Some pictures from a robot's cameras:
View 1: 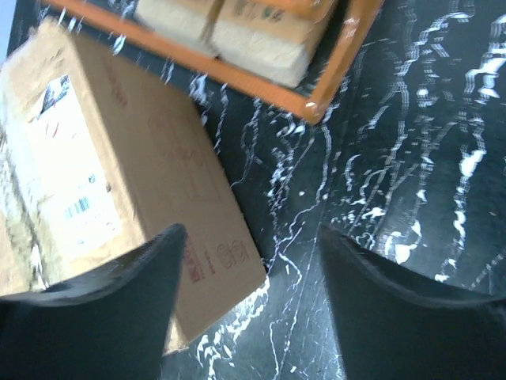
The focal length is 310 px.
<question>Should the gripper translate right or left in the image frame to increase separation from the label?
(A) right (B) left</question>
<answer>A</answer>
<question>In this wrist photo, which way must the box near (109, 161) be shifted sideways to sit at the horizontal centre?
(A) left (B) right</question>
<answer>B</answer>
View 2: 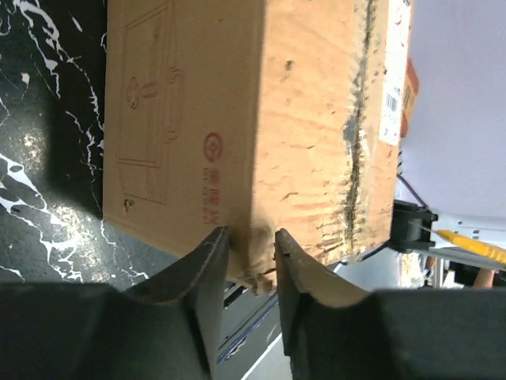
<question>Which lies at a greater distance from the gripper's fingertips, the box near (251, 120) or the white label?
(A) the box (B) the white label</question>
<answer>B</answer>
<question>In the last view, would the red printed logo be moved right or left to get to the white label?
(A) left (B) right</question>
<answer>B</answer>
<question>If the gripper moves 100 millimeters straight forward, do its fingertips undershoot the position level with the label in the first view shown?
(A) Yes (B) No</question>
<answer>B</answer>
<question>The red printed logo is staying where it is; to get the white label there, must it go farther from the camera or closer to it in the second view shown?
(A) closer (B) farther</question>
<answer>A</answer>
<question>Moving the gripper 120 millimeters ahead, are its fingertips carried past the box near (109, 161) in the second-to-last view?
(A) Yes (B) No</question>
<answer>A</answer>
